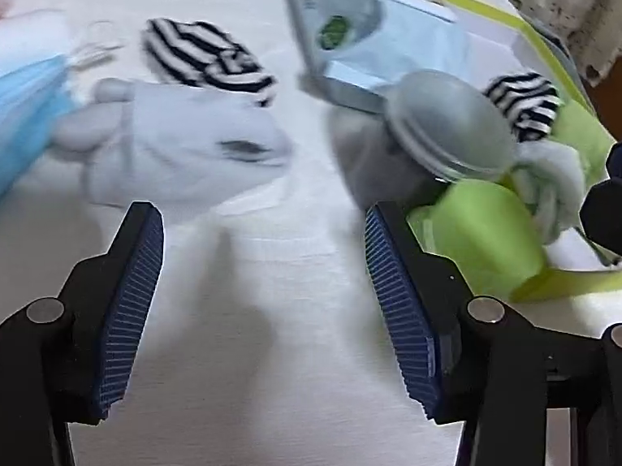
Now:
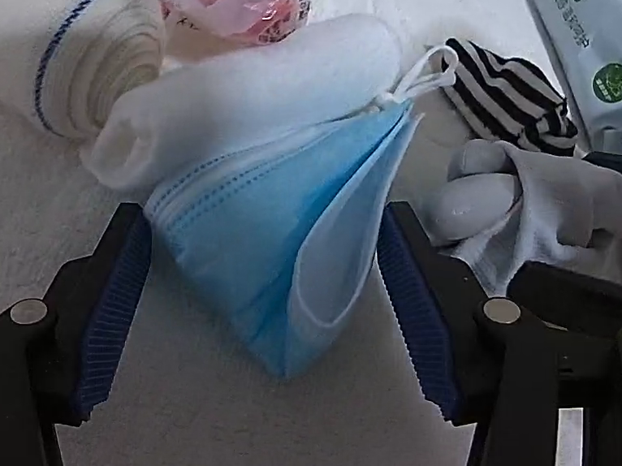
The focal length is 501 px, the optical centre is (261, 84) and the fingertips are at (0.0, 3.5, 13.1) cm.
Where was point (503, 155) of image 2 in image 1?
[125, 88]
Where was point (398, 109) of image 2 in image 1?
[51, 59]
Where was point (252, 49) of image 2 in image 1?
out of view
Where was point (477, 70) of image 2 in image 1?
[167, 36]
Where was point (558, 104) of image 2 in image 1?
[226, 49]
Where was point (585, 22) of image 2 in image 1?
out of view
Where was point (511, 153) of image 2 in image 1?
[134, 87]
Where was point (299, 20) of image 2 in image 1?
out of view
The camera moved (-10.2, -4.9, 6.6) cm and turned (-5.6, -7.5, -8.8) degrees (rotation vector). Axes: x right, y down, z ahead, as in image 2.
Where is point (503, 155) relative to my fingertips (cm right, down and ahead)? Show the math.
Match in image 1: (125, 88)
Lens distortion: too large to triangulate
Depth ~ 13.6 cm
Right of the camera ~ 7.2 cm
Down from the camera ~ 2.1 cm
Offset = (right, down, depth) - fingertips = (7.2, 2.1, 13.6) - (0.0, 3.5, 13.1) = (7.2, -1.4, 0.5) cm
Would the fingertips close on that exact spot? no
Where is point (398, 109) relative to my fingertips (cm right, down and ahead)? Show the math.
Match in image 1: (51, 59)
Lens distortion: too large to triangulate
Depth ~ 14.5 cm
Right of the camera = (x - centre x) * depth / focal length = (398 - 261) * 14.5 / 501 = 4.0 cm
Down from the camera = (y - centre y) * depth / focal length = (109 - 84) * 14.5 / 501 = 0.7 cm
Offset = (right, down, depth) - fingertips = (4.0, 0.7, 14.5) - (0.0, 3.5, 13.1) = (4.0, -2.8, 1.4) cm
Would the fingertips close on that exact spot? no
